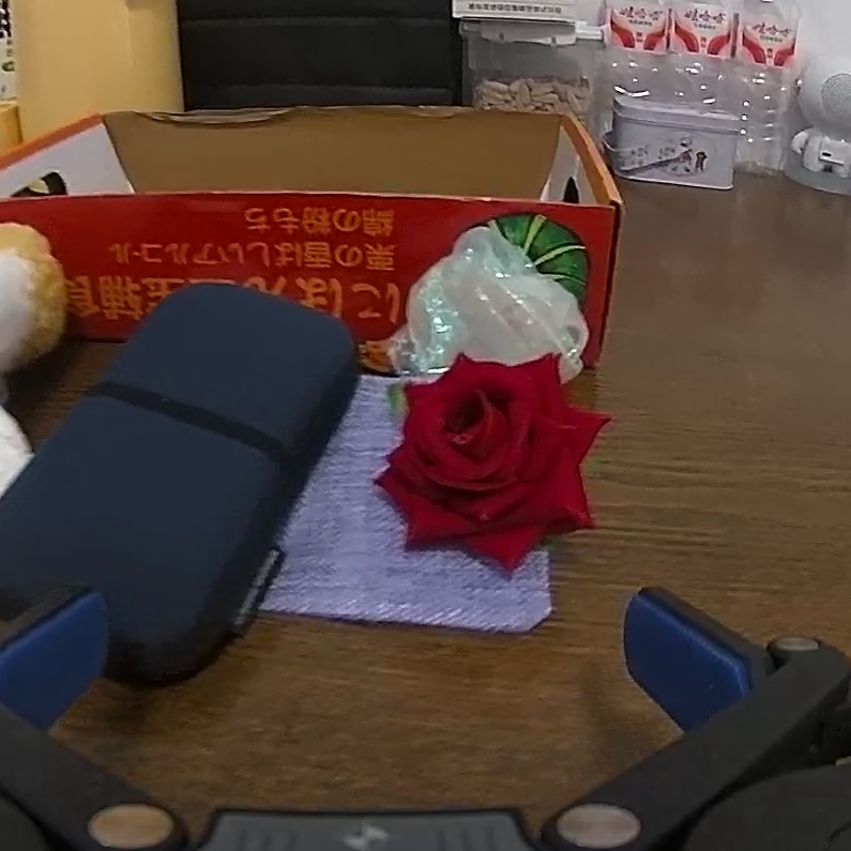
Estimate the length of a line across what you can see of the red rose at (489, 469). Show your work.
Real size ≈ 5.0 cm
Opposite edges: (477, 551), (505, 364)
Apparent size = √((505 - 477)² + (551 - 364)²) = 189 px
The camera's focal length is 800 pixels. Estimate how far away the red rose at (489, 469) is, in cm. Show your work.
Distance from the camera = focal length × real size / apparent size = 800 × 5.0 / 189 = 21.2 cm
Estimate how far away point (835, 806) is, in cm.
5.2
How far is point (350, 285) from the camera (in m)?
0.318
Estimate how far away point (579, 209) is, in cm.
28.9
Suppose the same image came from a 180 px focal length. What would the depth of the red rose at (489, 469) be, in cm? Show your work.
Distance from the camera = focal length × real size / apparent size = 180 × 5.0 / 189 = 4.8 cm
